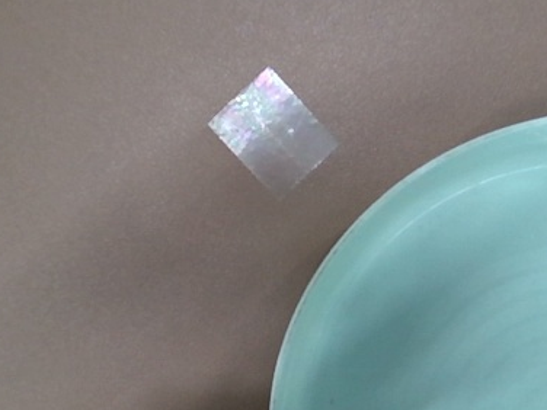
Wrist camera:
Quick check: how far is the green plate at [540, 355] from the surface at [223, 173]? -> Looks like 0.105 m.
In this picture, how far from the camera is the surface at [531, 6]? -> Around 0.151 m.
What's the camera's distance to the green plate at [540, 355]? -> Roughly 0.156 m from the viewpoint.
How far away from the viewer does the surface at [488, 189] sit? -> Roughly 0.152 m from the viewpoint.
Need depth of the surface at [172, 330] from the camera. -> Estimated at 0.163 m.
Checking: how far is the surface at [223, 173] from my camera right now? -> Its depth is about 0.159 m.
